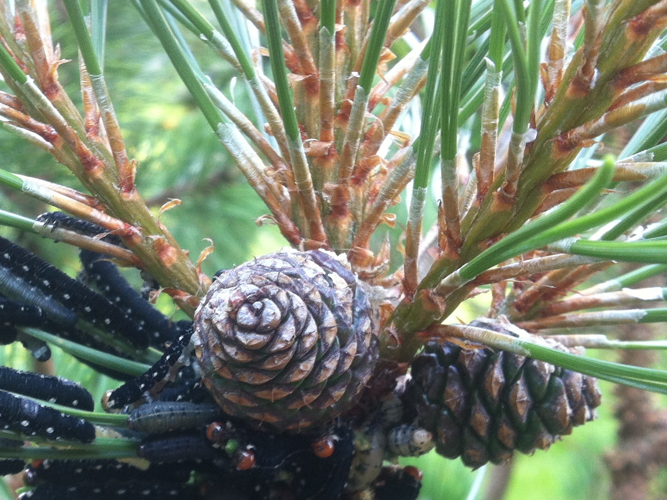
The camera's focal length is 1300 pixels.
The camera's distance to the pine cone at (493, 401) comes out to 11.2 cm.
